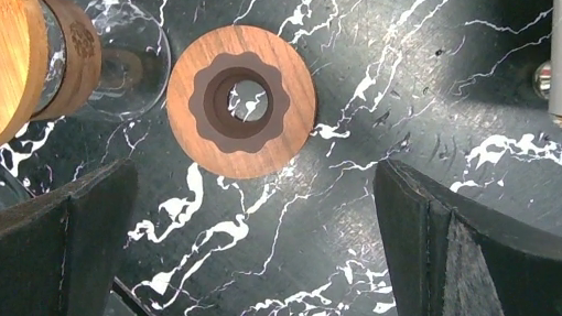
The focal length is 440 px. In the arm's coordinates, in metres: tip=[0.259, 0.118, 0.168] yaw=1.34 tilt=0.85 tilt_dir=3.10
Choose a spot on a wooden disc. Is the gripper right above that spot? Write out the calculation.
Wooden disc: pixel (235, 53)
Where the gripper would land: (302, 135)
Gap right in the picture ≈ -0.043 m
Gap up in the picture ≈ 0.053 m
Picture right, in the arm's axes = (cos(yaw), sin(yaw)) = (cos(1.34), sin(1.34)) = (0.229, 0.973)
Picture up, in the arm's axes = (-sin(yaw), cos(yaw)) = (-0.973, 0.229)
Move = gap right * picture right + gap up * picture up = -0.043 * (0.229, 0.973) + 0.053 * (-0.973, 0.229) = (-0.061, -0.030) m
Goal = tip + move = (0.259, 0.118) + (-0.061, -0.030) = (0.198, 0.088) m
Length of the move = sqrt((-0.061)^2 + (-0.030)^2) = 0.068 m
Lined up (within 0.02 m)? 0.068 >= 0.02, so no
